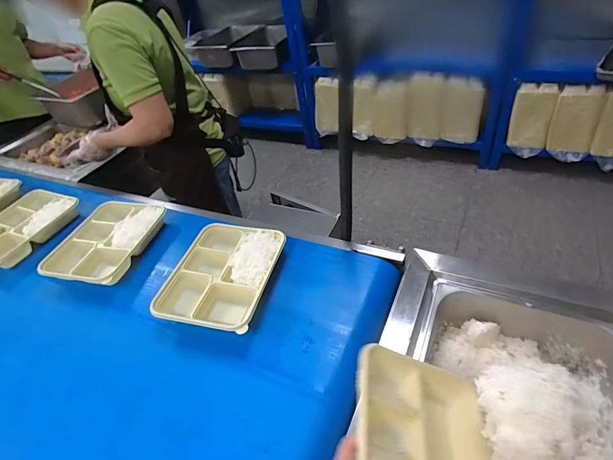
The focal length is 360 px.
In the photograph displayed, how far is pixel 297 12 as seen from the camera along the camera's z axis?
1.938 metres

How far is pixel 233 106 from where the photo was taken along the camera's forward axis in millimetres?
2553

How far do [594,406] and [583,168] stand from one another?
163.0 centimetres

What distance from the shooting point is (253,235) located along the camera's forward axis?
0.779m

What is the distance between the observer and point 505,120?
1812 mm

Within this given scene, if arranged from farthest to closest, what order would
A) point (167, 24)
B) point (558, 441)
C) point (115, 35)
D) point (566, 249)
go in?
point (566, 249)
point (167, 24)
point (115, 35)
point (558, 441)

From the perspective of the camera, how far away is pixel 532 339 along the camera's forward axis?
67.1 centimetres

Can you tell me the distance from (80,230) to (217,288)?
1.409 ft

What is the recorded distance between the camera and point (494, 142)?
189.1 centimetres

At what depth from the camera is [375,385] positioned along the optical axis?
0.448 meters

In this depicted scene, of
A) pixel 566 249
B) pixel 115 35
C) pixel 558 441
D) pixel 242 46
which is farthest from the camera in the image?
pixel 242 46

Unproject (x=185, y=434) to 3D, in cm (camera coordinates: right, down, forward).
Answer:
(-19.1, 32.3, 57.3)

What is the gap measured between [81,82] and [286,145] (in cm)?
129.3

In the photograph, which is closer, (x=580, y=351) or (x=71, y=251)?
(x=580, y=351)

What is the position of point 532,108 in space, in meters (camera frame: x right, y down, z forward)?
(1.108, -0.595, 1.716)

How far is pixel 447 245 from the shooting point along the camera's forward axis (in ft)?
5.549

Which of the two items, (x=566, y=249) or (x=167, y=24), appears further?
(x=566, y=249)

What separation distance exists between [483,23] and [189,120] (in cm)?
178.2

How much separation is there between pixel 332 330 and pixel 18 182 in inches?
40.98

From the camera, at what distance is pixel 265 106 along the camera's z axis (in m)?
2.666

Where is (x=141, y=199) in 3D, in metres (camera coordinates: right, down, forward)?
(-0.528, -0.097, 1.170)

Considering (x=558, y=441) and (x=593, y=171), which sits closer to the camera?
(x=558, y=441)

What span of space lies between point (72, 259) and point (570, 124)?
2.064 m
